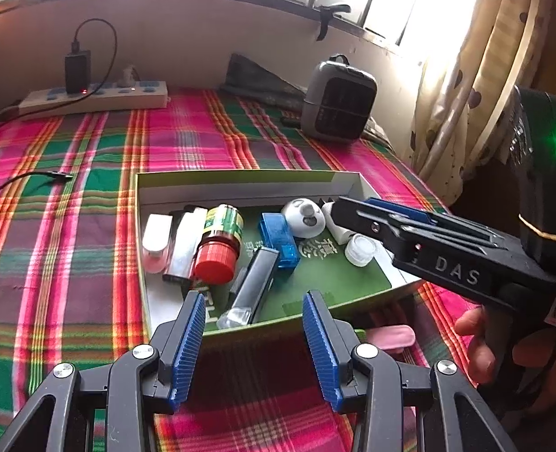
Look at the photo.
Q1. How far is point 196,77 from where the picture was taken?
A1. I'd say 46.9 cm.

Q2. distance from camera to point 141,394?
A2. About 5.7 cm from the camera.

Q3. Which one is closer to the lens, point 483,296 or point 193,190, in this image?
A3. Point 483,296, by the look of it.

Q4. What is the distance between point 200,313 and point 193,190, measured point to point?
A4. Somewhere around 15.5 cm.

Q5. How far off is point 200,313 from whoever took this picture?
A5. Close to 10.7 cm.

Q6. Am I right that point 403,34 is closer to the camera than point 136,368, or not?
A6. no

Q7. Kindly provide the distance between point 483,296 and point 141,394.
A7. Straight line: 12.4 cm.

